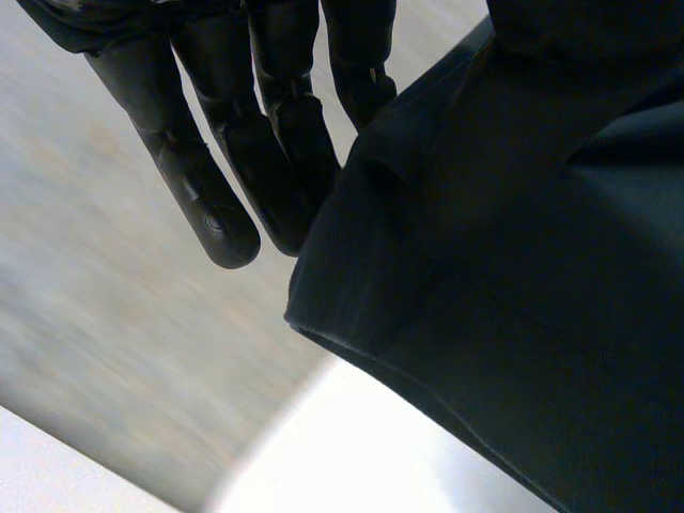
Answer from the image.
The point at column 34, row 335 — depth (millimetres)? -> 508mm.
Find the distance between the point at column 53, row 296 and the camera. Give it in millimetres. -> 507mm.
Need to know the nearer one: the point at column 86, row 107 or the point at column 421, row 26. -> The point at column 86, row 107.
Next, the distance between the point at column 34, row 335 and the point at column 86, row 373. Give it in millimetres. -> 76mm.
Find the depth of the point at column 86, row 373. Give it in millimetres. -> 528mm.
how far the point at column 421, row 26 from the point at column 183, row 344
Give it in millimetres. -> 538mm.
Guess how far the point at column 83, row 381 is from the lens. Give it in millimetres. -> 528mm.
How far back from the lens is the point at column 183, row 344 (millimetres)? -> 552mm.
